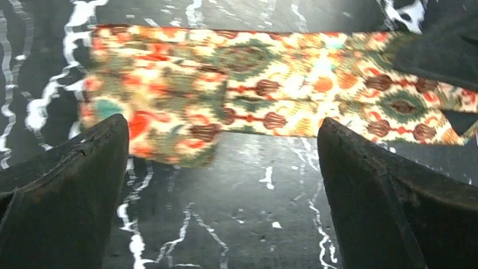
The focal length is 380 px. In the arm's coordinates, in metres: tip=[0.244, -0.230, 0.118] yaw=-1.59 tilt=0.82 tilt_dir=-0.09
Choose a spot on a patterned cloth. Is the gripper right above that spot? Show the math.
Patterned cloth: pixel (197, 83)
Where the gripper would land: (214, 108)
Error right in the image ≈ -0.009 m
Error up in the image ≈ 0.014 m
Image right, in the arm's axes = (cos(yaw), sin(yaw)) = (cos(-1.59), sin(-1.59)) = (-0.019, -1.000)
Image up, in the arm's axes = (-sin(yaw), cos(yaw)) = (1.000, -0.019)
Move = error right × image right + error up × image up = -0.009 × (-0.019, -1.000) + 0.014 × (1.000, -0.019) = (0.014, 0.009) m
Target = tip + move = (0.244, -0.230) + (0.014, 0.009) = (0.258, -0.221) m
Distance to move = √(0.014² + 0.009²) = 0.017 m
Lined up (within 0.02 m)? 0.017 < 0.02, so yes
